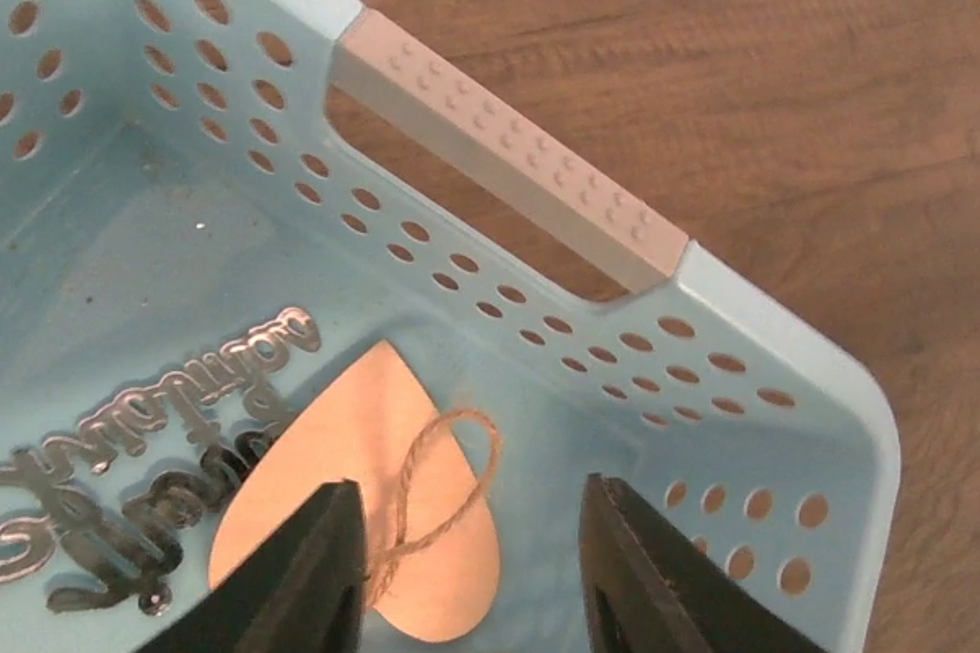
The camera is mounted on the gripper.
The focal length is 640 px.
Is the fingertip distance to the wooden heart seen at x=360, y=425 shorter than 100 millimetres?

yes

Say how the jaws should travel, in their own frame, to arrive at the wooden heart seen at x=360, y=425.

left: 31 millimetres, down: 38 millimetres and forward: 72 millimetres

